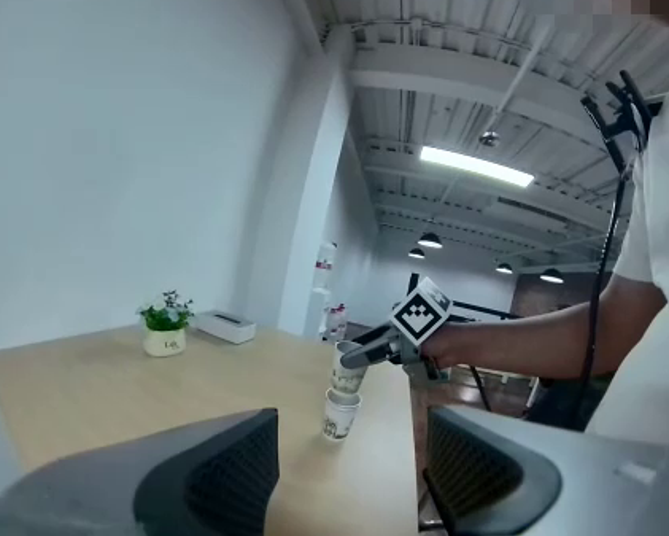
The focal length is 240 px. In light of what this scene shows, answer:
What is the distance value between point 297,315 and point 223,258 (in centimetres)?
72.6

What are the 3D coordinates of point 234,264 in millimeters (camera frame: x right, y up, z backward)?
(-564, 22, -1302)

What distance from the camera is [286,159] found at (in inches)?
57.18

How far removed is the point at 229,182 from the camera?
44.67 inches

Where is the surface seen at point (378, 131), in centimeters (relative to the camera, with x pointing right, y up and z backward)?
(56.8, 179.6, -290.2)

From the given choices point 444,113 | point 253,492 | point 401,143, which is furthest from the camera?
point 401,143

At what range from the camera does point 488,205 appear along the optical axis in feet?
12.020

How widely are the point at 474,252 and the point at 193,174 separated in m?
4.888

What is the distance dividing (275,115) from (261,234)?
2.478 ft

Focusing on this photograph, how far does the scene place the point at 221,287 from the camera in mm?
1228

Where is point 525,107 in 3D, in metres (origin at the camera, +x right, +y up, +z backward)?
(1.441, 1.267, -1.364)

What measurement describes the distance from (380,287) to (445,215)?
193.6 cm

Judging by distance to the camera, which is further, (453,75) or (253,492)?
(453,75)

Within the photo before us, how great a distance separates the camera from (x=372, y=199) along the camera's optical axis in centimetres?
474.9

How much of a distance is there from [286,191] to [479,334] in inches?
53.79

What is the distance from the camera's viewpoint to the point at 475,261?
4405mm

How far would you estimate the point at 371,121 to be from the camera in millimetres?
2750

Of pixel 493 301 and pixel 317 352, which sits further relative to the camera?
pixel 493 301

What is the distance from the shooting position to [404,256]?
473.2 centimetres

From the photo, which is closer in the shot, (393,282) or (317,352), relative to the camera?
(317,352)

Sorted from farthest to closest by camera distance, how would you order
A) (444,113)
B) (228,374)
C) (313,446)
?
(444,113), (228,374), (313,446)

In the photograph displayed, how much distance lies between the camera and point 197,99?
815 mm

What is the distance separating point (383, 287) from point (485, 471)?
15.897ft
